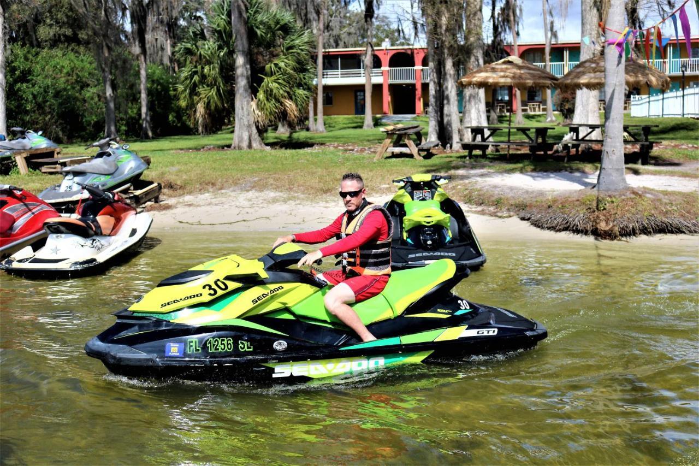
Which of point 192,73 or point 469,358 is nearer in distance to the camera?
point 469,358

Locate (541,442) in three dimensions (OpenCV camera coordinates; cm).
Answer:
(129, 141, 477)

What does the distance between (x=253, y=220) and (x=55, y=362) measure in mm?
7939

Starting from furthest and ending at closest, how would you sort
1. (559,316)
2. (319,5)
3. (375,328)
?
(319,5) → (559,316) → (375,328)

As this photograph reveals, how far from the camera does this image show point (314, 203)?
15000 millimetres

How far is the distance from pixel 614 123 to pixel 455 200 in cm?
351

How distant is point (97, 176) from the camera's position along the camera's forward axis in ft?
41.7

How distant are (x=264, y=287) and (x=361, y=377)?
3.67 feet

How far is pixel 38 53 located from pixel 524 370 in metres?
34.1

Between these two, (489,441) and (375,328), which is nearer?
(489,441)

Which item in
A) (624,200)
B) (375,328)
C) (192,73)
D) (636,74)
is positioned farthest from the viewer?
(192,73)

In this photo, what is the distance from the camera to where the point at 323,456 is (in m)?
4.62

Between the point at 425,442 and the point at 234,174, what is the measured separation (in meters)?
13.7

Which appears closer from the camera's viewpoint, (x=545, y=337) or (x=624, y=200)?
(x=545, y=337)

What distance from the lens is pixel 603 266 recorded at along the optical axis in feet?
33.1

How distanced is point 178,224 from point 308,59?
601 inches

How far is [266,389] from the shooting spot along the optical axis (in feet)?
18.7

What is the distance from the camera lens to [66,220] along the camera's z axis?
10.1 metres

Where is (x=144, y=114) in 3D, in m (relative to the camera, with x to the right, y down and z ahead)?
(-10.13, -5.87, 35.12)

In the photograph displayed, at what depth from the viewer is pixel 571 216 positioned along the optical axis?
41.4ft

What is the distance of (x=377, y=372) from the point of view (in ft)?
19.4

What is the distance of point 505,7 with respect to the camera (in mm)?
38562

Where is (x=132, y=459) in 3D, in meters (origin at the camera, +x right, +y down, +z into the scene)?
(-1.40, 1.46, 4.57)
